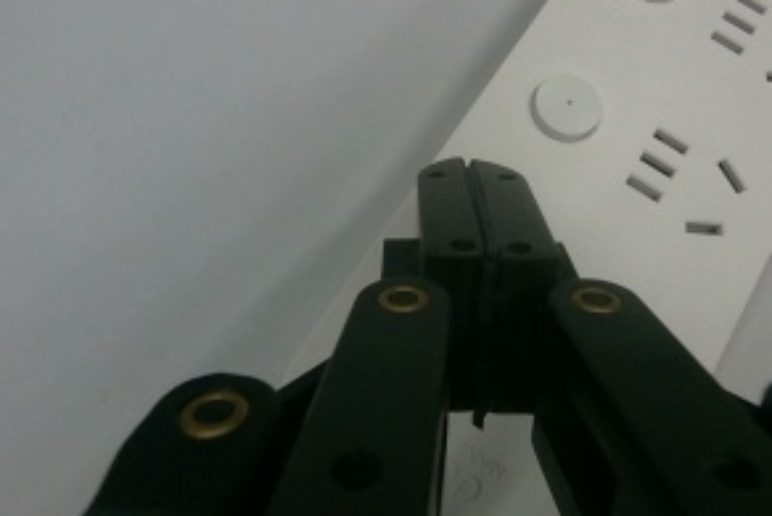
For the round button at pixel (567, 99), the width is 1.5 cm.
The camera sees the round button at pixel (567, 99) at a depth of 12.3 cm.
